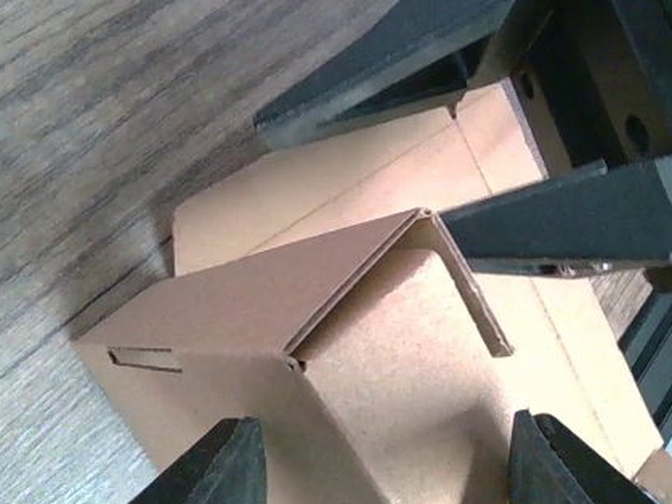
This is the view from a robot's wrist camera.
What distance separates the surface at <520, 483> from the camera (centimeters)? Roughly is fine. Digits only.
9

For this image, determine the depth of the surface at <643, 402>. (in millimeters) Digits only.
302

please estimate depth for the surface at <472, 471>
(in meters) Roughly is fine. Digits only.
0.09

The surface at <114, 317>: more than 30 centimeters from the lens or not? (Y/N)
N

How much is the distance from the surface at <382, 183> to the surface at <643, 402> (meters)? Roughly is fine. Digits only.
0.18

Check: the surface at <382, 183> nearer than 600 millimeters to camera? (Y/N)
Y

